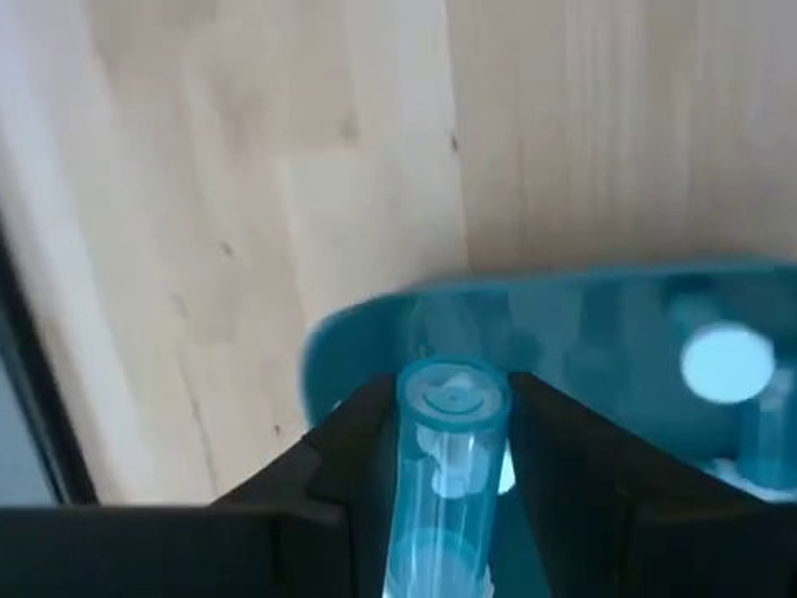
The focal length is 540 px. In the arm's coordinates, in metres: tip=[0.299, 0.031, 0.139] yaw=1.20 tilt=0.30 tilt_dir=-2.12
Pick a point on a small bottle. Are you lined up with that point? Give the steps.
Small bottle: pixel (455, 404)
Spot straight below the gripper: (455, 397)
Gap right in the image: about 0.003 m
Gap up in the image: about 0.006 m
Image right, in the arm's axes = (cos(yaw), sin(yaw)) = (cos(1.20), sin(1.20)) = (0.362, 0.932)
Image up, in the arm's axes = (-sin(yaw), cos(yaw)) = (-0.932, 0.362)
Move = gap right * image right + gap up * image up = 0.003 * (0.362, 0.932) + 0.006 * (-0.932, 0.362) = (-0.005, 0.005) m
New position = tip + move = (0.299, 0.031) + (-0.005, 0.005) = (0.294, 0.036) m
Length of the move = sqrt((-0.005)^2 + 0.005^2) = 0.007 m
Lined up (within 0.02 m)? 0.007 < 0.02, so yes
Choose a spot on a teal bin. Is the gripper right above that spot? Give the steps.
Teal bin: pixel (585, 329)
Spot straight below the gripper: (455, 397)
Gap right in the image: about 0.030 m
Gap up in the image: about -0.033 m, ignoring height (the point only appears above the landing spot because of the viewpoint)
Image right, in the arm's axes = (cos(yaw), sin(yaw)) = (cos(1.20), sin(1.20)) = (0.362, 0.932)
Image up, in the arm's axes = (-sin(yaw), cos(yaw)) = (-0.932, 0.362)
Move = gap right * image right + gap up * image up = 0.030 * (0.362, 0.932) + (-0.033) * (-0.932, 0.362) = (0.042, 0.016) m
New position = tip + move = (0.299, 0.031) + (0.042, 0.016) = (0.341, 0.047) m
Length of the move = sqrt(0.042^2 + 0.016^2) = 0.045 m
Lined up (within 0.02 m)? 0.045 >= 0.02, so no
